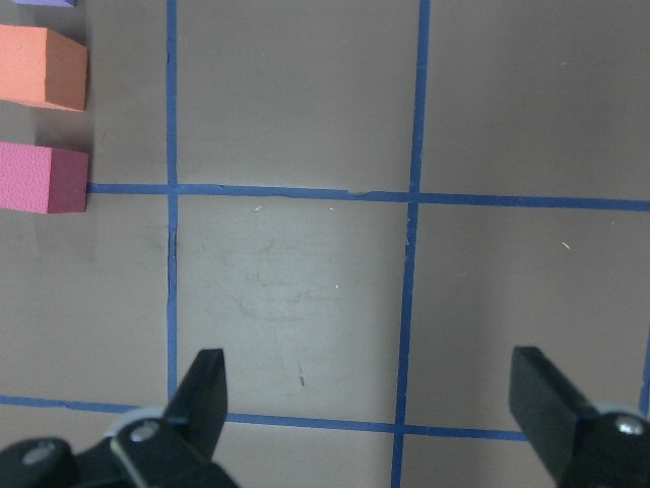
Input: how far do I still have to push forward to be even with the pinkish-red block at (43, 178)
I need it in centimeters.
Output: 27.0cm.
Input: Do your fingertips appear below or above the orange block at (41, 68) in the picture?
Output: Below.
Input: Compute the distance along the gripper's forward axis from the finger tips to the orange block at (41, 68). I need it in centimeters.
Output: 27.8cm.
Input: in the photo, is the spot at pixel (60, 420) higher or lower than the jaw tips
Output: Lower.
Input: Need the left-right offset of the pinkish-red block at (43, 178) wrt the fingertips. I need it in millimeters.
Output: Left: 276mm.
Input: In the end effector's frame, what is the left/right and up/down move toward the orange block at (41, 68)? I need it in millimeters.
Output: Left: 271mm, up: 134mm.
